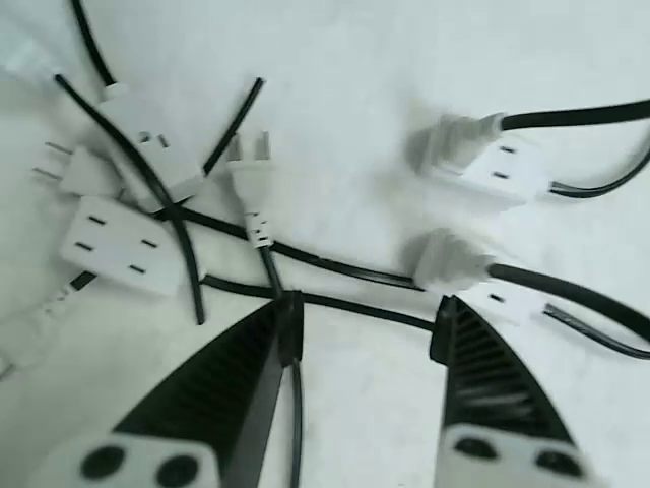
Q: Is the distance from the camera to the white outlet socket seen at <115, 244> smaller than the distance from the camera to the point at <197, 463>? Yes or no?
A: No
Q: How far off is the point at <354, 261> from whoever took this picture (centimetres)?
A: The point at <354, 261> is at a depth of 21.1cm.
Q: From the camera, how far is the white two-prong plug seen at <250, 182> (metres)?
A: In camera coordinates, the white two-prong plug seen at <250, 182> has a depth of 0.200m.
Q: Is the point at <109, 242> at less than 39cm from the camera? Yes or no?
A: Yes
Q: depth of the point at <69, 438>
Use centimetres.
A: Measured from the camera, the point at <69, 438> is 20.5cm away.
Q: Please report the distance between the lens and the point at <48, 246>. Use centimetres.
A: The point at <48, 246> is at a depth of 20.5cm.
